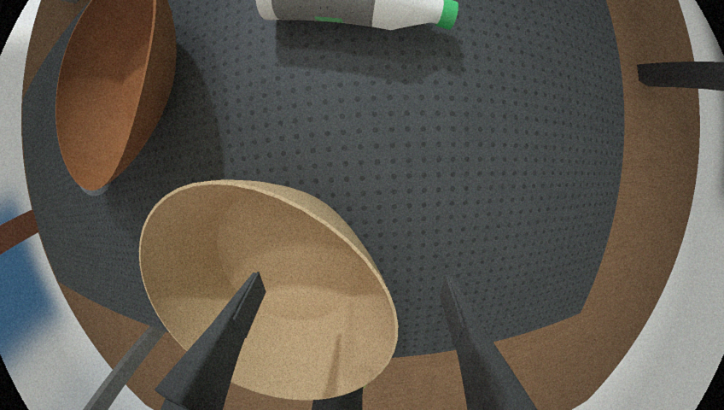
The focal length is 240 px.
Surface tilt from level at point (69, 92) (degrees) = 70
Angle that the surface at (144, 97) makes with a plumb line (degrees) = 7
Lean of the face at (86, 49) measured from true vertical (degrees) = 27
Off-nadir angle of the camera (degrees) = 17
